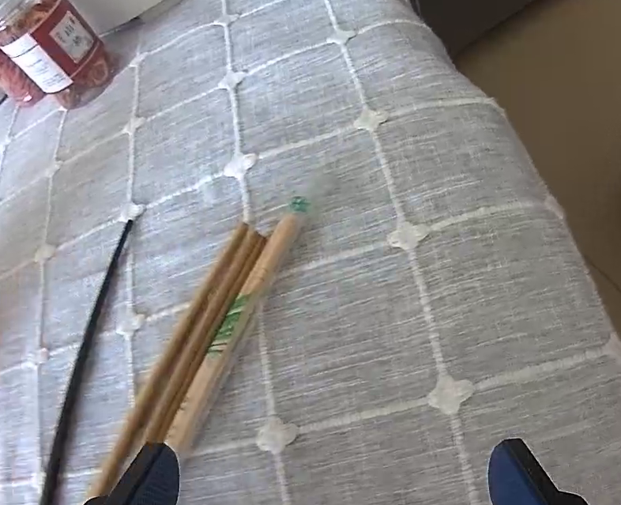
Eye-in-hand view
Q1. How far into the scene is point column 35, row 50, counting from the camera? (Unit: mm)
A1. About 279mm.

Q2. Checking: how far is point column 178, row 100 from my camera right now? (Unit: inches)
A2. About 11.6in.

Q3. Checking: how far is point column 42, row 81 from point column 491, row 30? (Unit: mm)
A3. About 598mm.

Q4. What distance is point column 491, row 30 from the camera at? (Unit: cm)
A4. About 63.4cm.

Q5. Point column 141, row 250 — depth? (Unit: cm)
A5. About 25.3cm.

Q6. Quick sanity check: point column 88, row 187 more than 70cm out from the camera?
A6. Nope.

